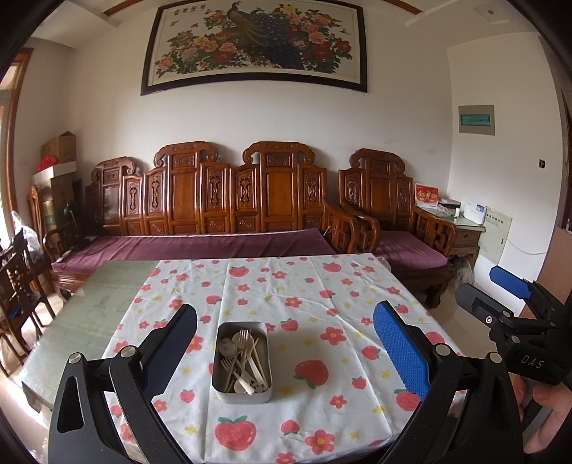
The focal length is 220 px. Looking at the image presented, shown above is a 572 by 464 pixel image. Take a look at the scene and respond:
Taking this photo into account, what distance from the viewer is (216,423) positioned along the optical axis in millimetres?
310

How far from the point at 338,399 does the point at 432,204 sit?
1.92 meters

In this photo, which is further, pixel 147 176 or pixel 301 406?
pixel 147 176

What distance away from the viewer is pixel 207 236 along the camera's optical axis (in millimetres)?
1471

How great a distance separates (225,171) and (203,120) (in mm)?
450

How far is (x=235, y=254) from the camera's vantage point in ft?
4.04

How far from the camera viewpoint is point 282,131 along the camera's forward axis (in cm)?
147.7

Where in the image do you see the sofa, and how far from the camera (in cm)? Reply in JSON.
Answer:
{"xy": [215, 246], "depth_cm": 131.5}

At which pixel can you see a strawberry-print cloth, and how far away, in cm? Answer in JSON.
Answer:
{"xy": [322, 286], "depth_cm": 78.5}

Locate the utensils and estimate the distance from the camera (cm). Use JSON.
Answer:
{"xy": [240, 361], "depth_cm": 45.6}

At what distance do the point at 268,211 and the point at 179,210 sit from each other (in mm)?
670

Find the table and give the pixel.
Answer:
(89,321)

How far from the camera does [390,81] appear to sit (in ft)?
4.44

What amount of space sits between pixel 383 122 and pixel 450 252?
1178mm

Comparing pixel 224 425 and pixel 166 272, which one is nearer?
pixel 224 425

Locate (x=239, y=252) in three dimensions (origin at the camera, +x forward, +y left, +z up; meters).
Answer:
(1.253, 0.268, -0.056)

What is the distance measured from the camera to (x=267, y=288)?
0.77 meters

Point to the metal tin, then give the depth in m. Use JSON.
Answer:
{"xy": [241, 393], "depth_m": 0.357}

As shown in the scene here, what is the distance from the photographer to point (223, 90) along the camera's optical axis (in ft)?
4.26

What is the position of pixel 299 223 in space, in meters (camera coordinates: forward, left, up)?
(1.608, -0.103, 0.144)

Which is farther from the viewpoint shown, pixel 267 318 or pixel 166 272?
pixel 166 272

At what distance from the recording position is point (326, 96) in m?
1.40
